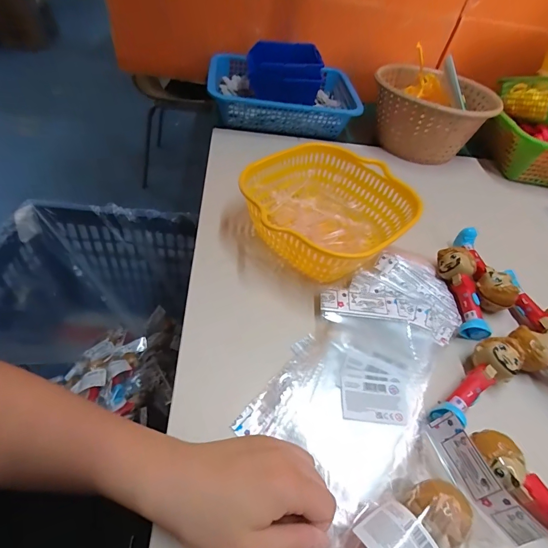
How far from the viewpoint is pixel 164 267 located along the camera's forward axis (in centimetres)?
110.6

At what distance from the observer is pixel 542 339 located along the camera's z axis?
37.6 centimetres

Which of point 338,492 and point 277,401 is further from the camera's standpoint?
point 277,401

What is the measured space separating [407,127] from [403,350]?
44.5 centimetres

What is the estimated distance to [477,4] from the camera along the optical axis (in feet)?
2.305

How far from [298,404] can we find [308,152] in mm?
341

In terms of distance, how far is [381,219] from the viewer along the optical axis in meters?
0.494

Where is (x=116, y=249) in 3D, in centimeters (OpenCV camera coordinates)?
(-46.0, -7.1, 103.5)

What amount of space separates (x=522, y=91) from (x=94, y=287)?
3.748 ft

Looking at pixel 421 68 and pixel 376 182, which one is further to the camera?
pixel 421 68

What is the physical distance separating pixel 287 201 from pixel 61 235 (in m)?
0.788

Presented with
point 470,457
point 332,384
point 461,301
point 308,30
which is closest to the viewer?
point 470,457

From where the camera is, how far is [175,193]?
4.982 feet

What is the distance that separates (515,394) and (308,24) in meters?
0.804

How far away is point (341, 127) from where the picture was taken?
26.85 inches

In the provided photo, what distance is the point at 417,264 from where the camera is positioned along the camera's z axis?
47.5 centimetres

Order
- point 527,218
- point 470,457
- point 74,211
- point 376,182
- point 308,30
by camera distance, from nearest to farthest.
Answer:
point 470,457
point 376,182
point 527,218
point 308,30
point 74,211

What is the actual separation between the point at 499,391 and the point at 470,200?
41.0 cm

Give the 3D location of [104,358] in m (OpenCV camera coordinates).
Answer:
(-0.391, 0.195, 0.819)

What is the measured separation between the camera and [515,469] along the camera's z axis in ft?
0.926

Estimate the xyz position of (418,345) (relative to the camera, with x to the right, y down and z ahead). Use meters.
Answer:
(0.156, 0.077, 0.382)

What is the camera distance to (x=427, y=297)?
43.7cm

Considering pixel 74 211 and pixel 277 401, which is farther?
pixel 74 211
